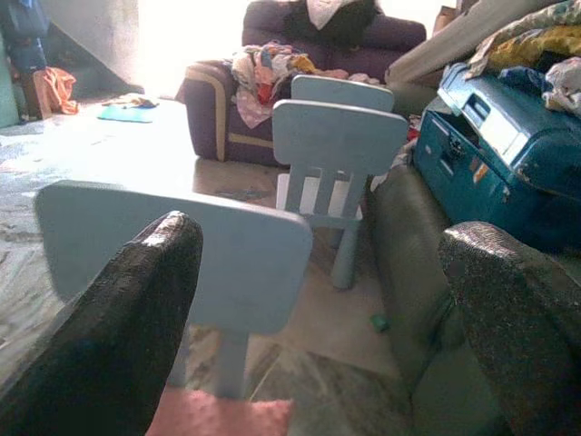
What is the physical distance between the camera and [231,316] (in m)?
0.51

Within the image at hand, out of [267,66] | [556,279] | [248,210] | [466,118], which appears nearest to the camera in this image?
[556,279]

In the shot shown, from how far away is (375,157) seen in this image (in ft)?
3.34

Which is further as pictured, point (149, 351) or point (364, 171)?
point (364, 171)

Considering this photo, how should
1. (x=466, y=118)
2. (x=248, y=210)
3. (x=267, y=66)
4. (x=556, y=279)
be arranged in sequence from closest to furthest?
(x=556, y=279) → (x=248, y=210) → (x=466, y=118) → (x=267, y=66)

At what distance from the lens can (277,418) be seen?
1.680 feet

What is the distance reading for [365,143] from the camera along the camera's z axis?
99.4cm

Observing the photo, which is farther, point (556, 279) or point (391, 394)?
point (391, 394)

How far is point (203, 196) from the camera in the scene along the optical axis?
47.5 centimetres

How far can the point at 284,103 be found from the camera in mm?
934

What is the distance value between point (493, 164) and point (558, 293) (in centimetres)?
74.8

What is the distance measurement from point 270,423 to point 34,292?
3.090ft

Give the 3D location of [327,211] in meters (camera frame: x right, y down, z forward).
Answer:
(0.110, 0.001, 1.138)

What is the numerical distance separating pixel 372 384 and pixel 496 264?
1.02 meters

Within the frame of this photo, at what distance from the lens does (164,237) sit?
0.265 ft

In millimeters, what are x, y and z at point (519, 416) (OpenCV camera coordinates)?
(45, 41, 72)

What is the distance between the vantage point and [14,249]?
4.045 ft

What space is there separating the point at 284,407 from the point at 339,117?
0.69 metres

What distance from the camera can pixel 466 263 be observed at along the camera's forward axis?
0.09 metres

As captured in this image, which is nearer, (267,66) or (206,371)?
(206,371)

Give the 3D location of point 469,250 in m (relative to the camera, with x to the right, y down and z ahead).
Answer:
(0.042, 0.009, 0.086)

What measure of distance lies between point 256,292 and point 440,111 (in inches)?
34.68

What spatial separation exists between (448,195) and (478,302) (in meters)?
0.86
